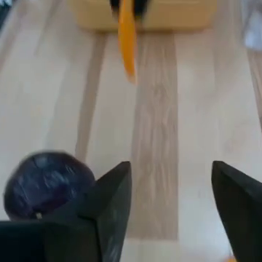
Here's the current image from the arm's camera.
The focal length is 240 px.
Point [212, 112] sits 0.249 metres from the camera.
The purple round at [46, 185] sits 0.169 metres from the camera.
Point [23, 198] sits 0.166 metres from the camera.
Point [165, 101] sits 0.259 metres from the camera.
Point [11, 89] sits 0.280 metres from the camera.
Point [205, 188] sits 0.212 metres from the camera.
